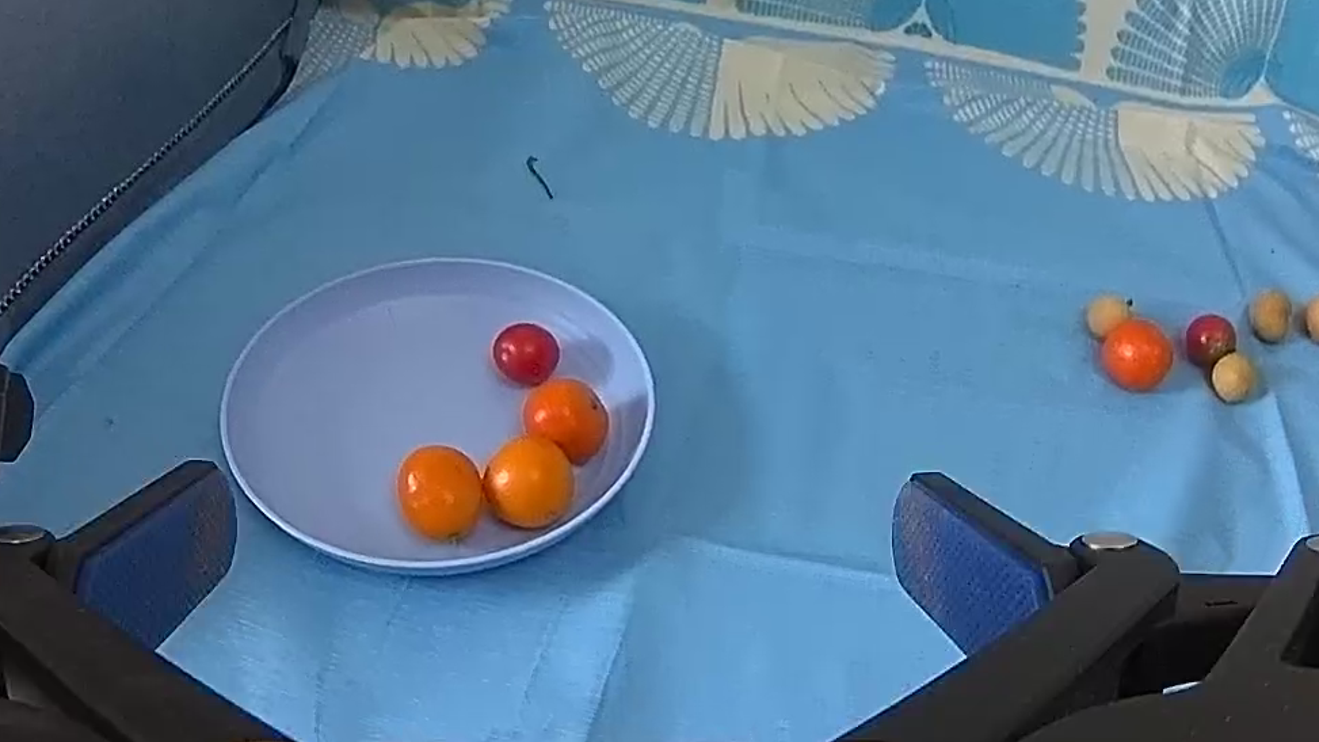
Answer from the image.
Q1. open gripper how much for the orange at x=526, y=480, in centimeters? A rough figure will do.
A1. 4cm

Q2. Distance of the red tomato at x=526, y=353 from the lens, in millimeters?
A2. 473mm

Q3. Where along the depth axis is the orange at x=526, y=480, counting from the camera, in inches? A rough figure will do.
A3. 16in

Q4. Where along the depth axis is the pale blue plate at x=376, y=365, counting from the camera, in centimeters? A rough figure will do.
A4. 49cm

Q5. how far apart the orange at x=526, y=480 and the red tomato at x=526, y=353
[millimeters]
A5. 84mm

